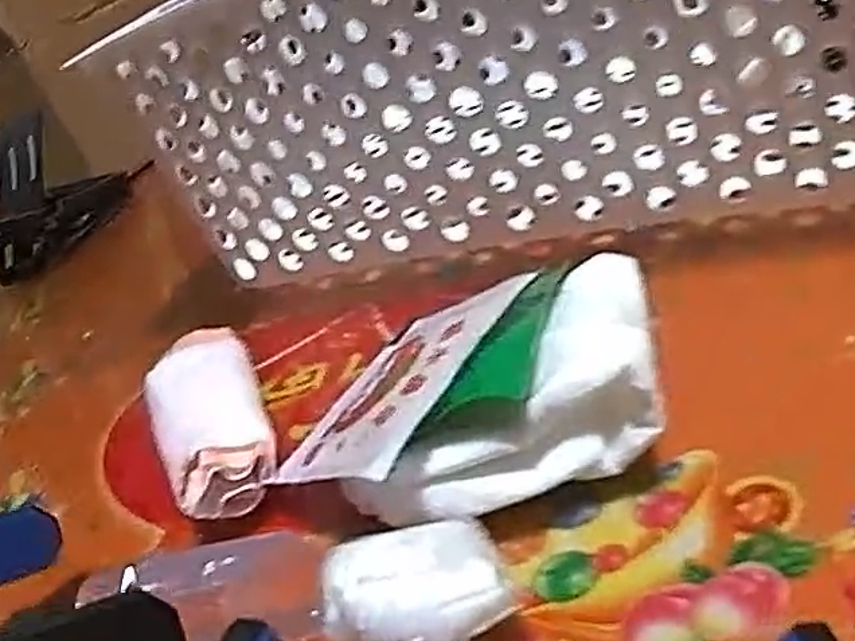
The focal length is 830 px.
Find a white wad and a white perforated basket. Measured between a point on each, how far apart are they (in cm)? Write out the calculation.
White wad: pixel (402, 581), depth ≈ 15.1 cm
White perforated basket: pixel (538, 82), depth ≈ 22.2 cm
Difference across the image ≈ 12.8 cm
Depth difference = 22.2 - 15.1 = 7.1 cm
Total distance = √(difference across the image² + depth difference²) = √(12.8² + 7.1²) = 14.6 cm
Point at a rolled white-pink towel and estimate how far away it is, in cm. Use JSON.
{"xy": [210, 417], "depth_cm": 21.3}
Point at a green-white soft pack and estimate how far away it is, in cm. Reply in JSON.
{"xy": [538, 391], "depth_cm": 17.3}
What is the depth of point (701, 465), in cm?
18.7
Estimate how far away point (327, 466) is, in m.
0.188
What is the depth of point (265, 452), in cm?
20.9
